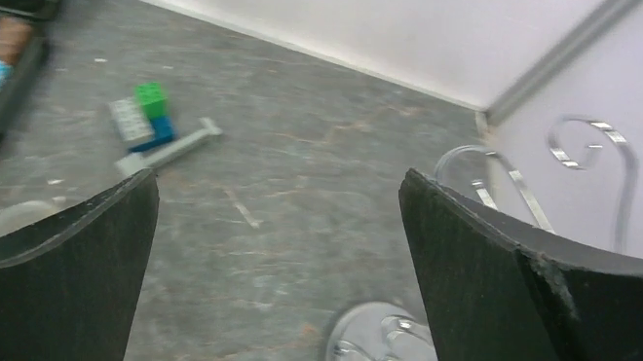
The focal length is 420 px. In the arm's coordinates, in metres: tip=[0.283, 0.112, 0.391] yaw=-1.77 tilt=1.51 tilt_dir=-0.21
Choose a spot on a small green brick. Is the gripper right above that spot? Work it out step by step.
Small green brick: pixel (152, 100)
Going straight down, the gripper lands at: (206, 345)
Offset right in the picture ≈ -0.103 m
Offset up in the picture ≈ 0.272 m
Picture right, in the arm's axes = (cos(yaw), sin(yaw)) = (cos(-1.77), sin(-1.77)) = (-0.198, -0.980)
Picture up, in the arm's axes = (-sin(yaw), cos(yaw)) = (0.980, -0.198)
Move = offset right × picture right + offset up × picture up = -0.103 × (-0.198, -0.980) + 0.272 × (0.980, -0.198) = (0.287, 0.047) m
New position = tip + move = (0.283, 0.112) + (0.287, 0.047) = (0.570, 0.159) m
Length of the move = √(0.287² + 0.047²) = 0.291 m
Lined up (within 0.02 m)? 0.291 ≥ 0.02, so no
